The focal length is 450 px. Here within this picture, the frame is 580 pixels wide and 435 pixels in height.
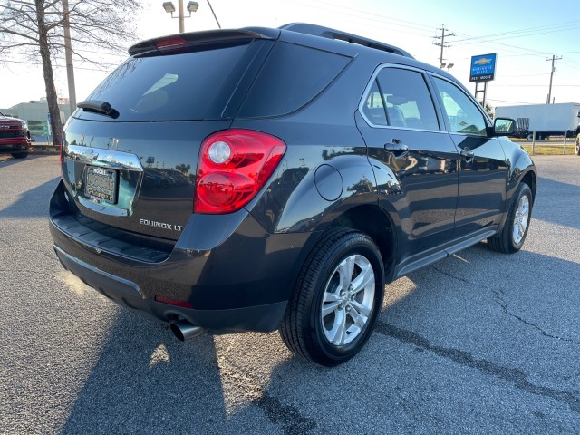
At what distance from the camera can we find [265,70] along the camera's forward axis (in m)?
2.27

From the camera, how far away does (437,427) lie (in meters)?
2.12

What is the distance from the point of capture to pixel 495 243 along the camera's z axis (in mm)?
4844

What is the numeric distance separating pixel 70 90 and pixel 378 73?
59.2ft

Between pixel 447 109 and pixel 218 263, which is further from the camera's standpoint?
pixel 447 109

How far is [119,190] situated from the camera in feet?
7.77

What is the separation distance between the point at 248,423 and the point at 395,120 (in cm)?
205

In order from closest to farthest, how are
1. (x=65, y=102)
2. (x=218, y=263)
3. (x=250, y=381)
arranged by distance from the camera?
(x=218, y=263) → (x=250, y=381) → (x=65, y=102)

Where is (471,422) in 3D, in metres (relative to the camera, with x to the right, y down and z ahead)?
(0.87, 0.98, 2.16)

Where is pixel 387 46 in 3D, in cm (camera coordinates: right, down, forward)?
(74, -130, 344)

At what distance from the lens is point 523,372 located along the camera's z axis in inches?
102

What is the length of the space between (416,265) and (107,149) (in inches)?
85.8

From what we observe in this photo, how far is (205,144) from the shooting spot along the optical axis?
81.8 inches

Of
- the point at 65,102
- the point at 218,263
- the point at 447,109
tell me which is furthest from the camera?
the point at 65,102

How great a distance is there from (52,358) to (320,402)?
62.8 inches

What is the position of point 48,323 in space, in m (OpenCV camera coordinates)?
(-1.65, 0.72, 3.08)

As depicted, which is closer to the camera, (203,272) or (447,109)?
(203,272)

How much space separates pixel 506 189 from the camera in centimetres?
438

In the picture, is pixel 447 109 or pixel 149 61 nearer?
pixel 149 61

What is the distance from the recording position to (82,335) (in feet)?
9.58

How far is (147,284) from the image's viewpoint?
213 cm

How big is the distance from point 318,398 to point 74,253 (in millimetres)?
1551

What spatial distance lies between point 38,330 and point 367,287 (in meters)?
2.16
